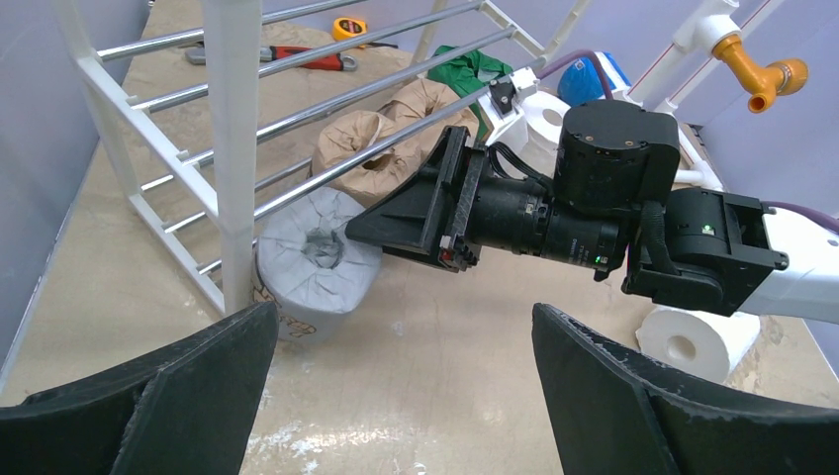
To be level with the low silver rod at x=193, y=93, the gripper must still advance 21.1 cm.
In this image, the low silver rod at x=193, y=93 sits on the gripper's left.
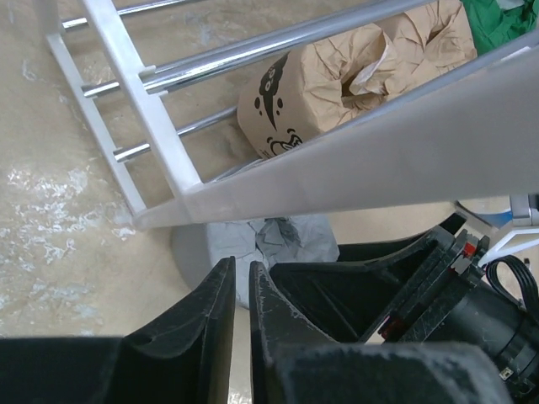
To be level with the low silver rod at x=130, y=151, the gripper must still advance 16.2 cm.
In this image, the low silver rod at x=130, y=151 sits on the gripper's left.
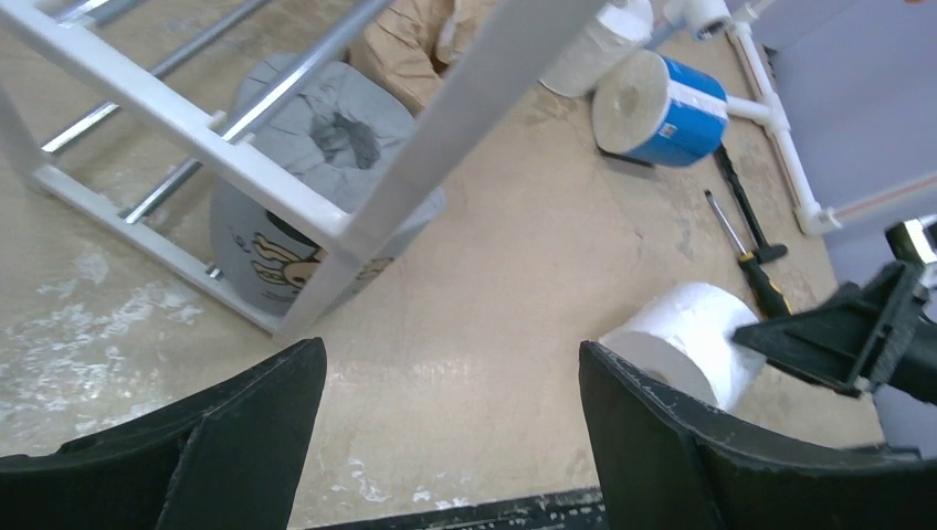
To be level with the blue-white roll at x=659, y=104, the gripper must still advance 36.5 cm.
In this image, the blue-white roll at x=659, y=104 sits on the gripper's right.
